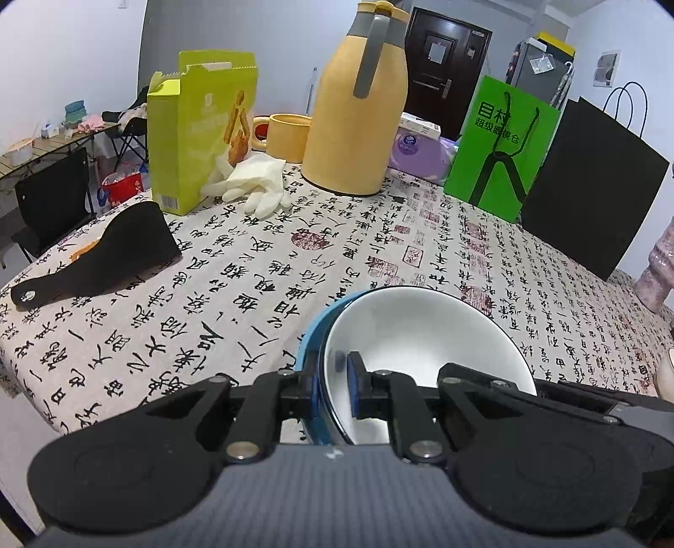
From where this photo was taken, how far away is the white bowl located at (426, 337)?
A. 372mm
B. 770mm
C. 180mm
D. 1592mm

C. 180mm

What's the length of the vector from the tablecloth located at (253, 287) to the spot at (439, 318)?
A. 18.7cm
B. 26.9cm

A. 18.7cm

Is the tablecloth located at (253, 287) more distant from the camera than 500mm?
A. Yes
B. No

B. No

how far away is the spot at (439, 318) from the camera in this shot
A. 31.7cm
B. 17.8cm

B. 17.8cm

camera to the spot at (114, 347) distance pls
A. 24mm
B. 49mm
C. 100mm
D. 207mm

D. 207mm

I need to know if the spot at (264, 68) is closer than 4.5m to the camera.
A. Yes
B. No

A. Yes

